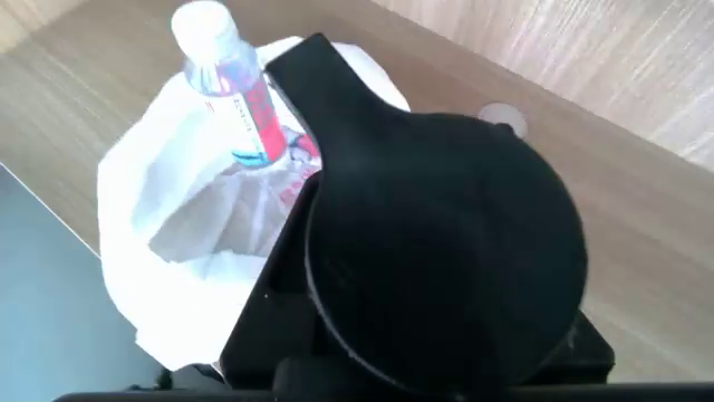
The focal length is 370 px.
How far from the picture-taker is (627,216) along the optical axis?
401mm

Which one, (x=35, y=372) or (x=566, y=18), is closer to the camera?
(x=566, y=18)

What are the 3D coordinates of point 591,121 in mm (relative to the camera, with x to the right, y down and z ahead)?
(291, -97, 448)

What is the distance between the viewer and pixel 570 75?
0.409 meters

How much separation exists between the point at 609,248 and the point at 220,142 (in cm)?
43.4

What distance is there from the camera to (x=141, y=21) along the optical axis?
523 millimetres

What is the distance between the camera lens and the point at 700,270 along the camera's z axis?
0.377 m

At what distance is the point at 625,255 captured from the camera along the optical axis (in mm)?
383

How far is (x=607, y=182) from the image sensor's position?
1.370 ft

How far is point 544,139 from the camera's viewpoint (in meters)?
0.441

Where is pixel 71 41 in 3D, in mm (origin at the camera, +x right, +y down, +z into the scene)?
(-403, -221, 505)

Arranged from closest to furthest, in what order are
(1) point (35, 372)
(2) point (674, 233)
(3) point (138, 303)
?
1. (3) point (138, 303)
2. (2) point (674, 233)
3. (1) point (35, 372)

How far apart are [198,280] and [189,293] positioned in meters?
0.013

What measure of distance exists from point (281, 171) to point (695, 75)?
1.356 ft

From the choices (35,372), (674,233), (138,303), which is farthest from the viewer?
(35,372)

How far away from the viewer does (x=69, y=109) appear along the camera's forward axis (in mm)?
455

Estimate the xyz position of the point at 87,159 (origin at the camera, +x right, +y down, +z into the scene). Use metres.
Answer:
(-0.322, -0.047, 0.426)

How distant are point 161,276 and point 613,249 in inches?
17.48

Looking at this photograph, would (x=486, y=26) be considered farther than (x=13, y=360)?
No

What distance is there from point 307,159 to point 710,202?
460 millimetres

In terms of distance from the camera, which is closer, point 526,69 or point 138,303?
point 138,303

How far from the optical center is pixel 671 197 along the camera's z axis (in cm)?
40.9

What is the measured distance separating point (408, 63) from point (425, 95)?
59 millimetres
